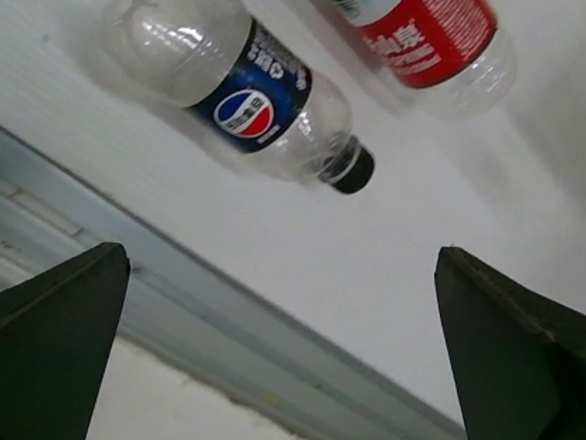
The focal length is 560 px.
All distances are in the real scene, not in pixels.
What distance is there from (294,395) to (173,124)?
0.735 ft

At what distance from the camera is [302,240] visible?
1.190 feet

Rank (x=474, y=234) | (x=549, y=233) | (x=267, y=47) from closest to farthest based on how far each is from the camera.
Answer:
1. (x=267, y=47)
2. (x=474, y=234)
3. (x=549, y=233)

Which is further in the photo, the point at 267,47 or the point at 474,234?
the point at 474,234

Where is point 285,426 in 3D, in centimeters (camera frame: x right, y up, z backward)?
(-0.5, -15.5, -42.6)

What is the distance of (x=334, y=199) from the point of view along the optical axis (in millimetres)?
359

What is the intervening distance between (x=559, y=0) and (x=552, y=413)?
0.363 metres

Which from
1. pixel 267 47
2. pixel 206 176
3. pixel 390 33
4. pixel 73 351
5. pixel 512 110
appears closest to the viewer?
pixel 73 351

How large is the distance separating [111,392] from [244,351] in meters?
0.088

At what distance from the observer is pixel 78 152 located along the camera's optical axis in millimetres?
287

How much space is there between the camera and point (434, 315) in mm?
439

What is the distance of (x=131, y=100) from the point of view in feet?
0.938

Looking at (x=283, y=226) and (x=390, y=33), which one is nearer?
(x=390, y=33)

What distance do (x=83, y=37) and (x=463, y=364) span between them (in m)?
0.231

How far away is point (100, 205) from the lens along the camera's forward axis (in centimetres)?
30.3

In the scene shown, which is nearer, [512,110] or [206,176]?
[206,176]

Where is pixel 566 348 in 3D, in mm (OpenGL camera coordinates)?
(39, -18, -80)

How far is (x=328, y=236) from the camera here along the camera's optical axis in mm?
369

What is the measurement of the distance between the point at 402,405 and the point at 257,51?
335 mm

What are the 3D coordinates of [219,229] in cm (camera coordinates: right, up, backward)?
(-4.4, -0.5, -33.6)

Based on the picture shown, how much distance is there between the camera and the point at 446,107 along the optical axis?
1.013ft

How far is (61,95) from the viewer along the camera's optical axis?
273 mm

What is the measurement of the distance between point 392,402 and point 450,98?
26.8 centimetres
